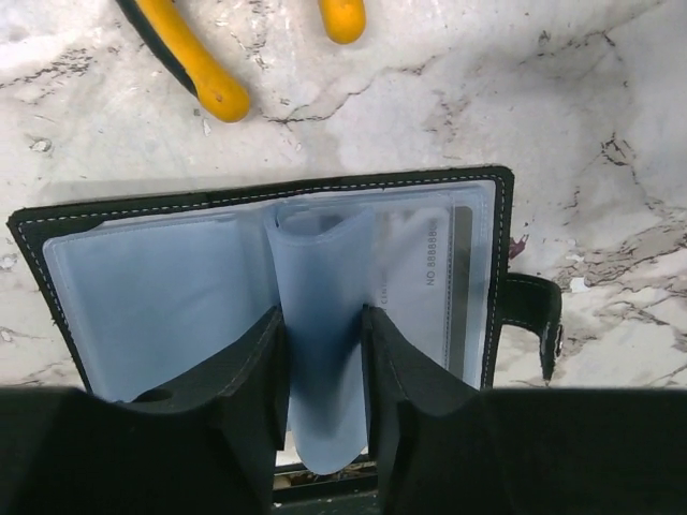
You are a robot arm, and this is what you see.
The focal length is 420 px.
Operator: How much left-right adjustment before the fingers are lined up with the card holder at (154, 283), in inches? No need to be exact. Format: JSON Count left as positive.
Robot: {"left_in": 2}
